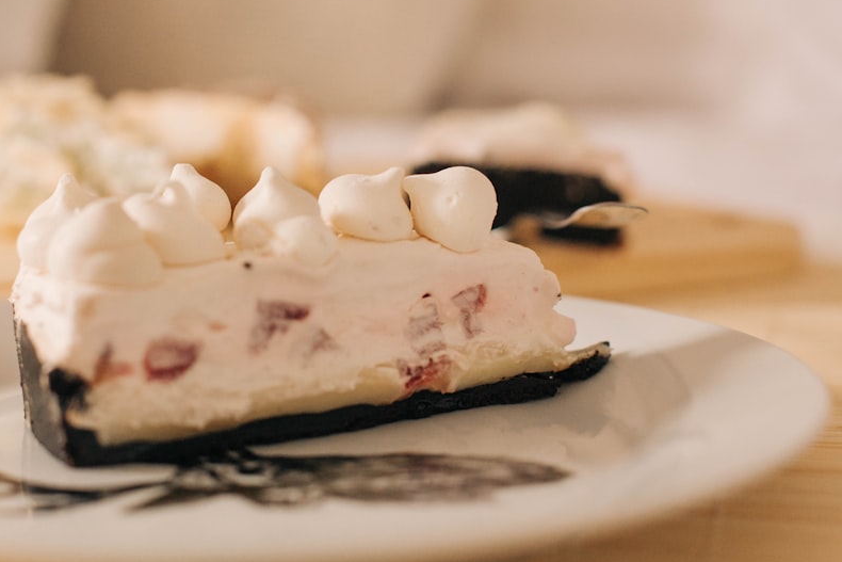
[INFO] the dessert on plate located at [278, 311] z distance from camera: 36.5 cm
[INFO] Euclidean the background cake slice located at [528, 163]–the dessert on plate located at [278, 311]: 21.9 cm
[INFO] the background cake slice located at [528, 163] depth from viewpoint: 56.6 cm
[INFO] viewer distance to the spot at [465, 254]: 37.8 cm
